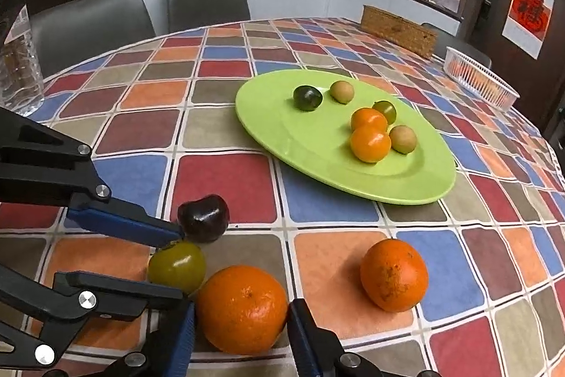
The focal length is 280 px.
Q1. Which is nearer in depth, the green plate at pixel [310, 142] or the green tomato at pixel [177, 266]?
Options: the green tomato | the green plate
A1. the green tomato

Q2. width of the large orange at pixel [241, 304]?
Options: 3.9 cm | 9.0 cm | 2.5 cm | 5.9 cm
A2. 3.9 cm

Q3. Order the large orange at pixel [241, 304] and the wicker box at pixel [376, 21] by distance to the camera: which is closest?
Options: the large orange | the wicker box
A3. the large orange

